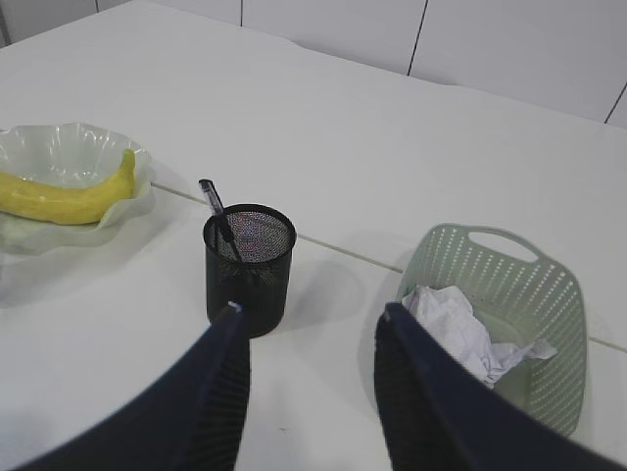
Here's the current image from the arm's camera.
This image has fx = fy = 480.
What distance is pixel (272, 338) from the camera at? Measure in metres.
Close to 0.471 m.

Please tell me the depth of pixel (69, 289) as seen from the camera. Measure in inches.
Its depth is about 19.2 in.

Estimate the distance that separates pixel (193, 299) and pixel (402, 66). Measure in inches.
Straight line: 29.3 in.

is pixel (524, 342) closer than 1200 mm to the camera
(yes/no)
yes

